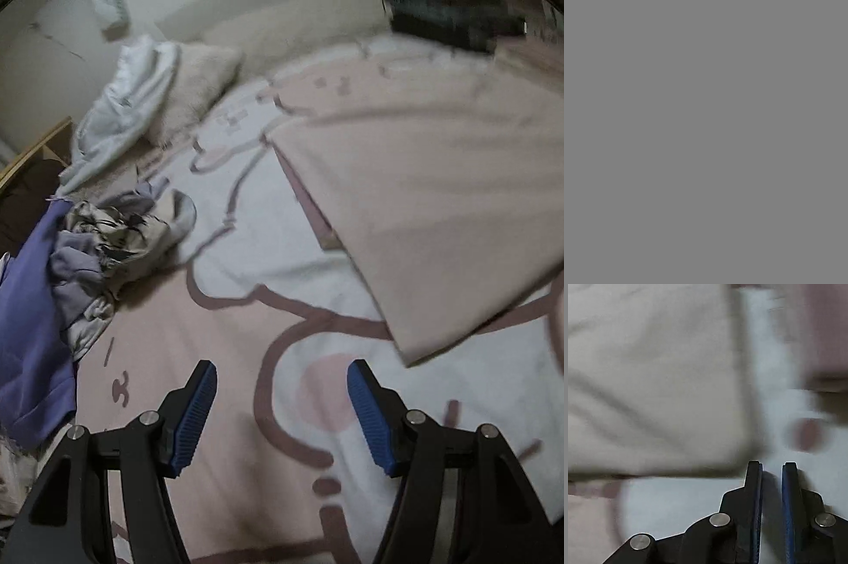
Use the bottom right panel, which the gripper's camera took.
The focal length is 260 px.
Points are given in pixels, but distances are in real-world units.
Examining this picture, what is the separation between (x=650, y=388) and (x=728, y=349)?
5.8cm

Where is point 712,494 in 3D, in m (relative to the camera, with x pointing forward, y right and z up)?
(0.128, 0.001, -0.035)

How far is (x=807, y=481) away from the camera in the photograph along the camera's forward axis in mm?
112

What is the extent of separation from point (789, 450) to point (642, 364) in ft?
0.395

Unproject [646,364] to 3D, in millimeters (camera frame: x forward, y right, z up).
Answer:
(180, -46, 41)

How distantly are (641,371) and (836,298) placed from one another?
0.135 metres

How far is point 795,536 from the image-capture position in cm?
6.7

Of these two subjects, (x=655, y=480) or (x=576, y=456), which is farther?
(x=576, y=456)

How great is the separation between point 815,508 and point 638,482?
0.103m

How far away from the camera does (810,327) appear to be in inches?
3.76

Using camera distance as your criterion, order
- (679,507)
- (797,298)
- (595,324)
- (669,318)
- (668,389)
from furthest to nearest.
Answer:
(595,324) > (669,318) > (668,389) > (679,507) > (797,298)

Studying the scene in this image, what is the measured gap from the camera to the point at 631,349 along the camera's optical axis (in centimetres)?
19.2

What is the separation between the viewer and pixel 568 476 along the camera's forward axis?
0.174 meters

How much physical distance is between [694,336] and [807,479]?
12.0cm

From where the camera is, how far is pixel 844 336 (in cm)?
8.9

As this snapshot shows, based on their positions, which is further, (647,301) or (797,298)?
(647,301)

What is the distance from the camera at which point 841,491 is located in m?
0.104

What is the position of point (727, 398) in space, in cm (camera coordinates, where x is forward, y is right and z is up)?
(14.5, 1.1, 1.4)

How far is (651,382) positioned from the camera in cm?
17.2

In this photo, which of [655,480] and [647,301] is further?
[647,301]

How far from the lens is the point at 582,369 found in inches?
8.21

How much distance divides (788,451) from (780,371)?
4.8cm

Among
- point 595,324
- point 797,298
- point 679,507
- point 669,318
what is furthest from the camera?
point 595,324
